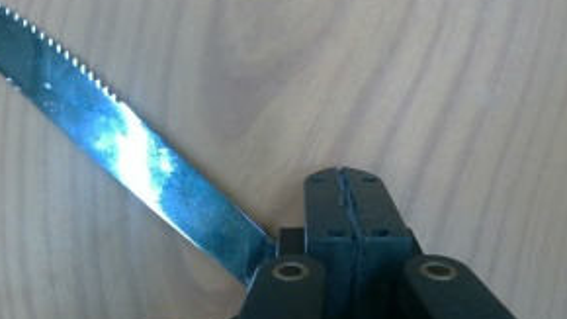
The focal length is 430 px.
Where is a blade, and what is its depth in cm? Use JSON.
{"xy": [30, 59], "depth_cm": 10.5}
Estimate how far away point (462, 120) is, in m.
0.11
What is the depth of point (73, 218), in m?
0.11
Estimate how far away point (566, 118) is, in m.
0.11
